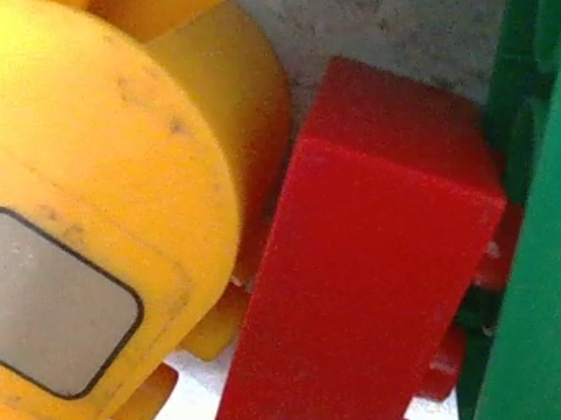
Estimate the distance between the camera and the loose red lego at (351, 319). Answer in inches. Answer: 2.4 in
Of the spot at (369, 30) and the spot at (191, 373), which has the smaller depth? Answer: the spot at (369, 30)
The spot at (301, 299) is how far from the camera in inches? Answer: 2.4 in
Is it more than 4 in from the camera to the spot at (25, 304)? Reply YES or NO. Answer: NO
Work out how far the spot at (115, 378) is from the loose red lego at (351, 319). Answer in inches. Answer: 1.1 in
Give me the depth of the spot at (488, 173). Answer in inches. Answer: 2.3 in
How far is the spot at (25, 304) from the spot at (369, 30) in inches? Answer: 2.0 in
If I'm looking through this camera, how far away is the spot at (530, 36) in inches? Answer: 2.7 in
